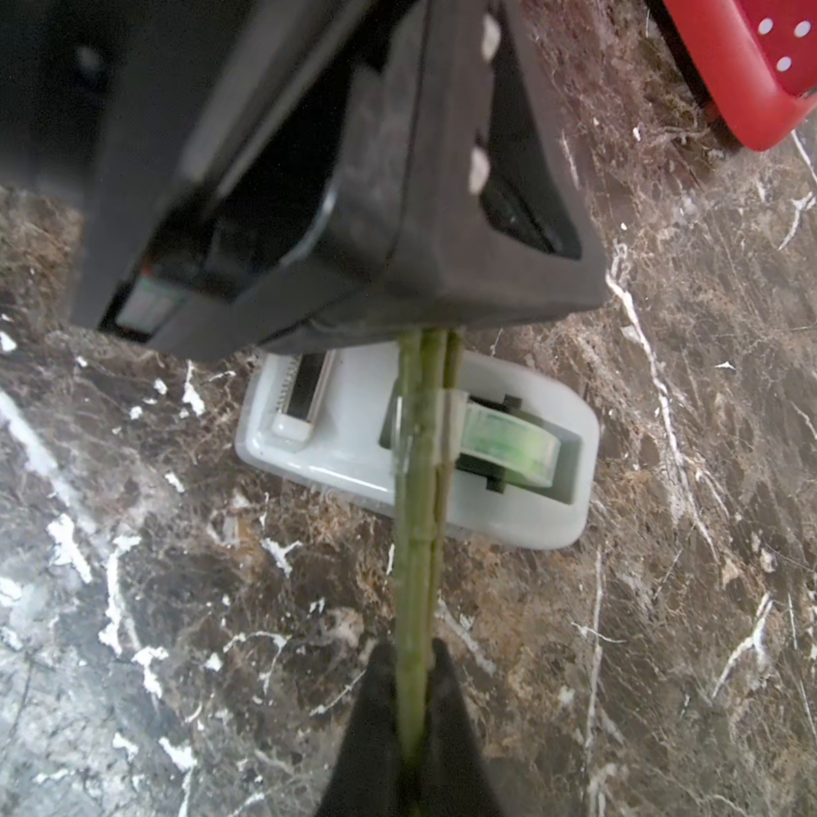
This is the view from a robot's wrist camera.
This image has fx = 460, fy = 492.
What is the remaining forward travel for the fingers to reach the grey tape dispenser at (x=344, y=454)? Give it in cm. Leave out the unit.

5.6

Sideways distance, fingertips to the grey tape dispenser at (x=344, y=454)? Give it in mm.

21 left

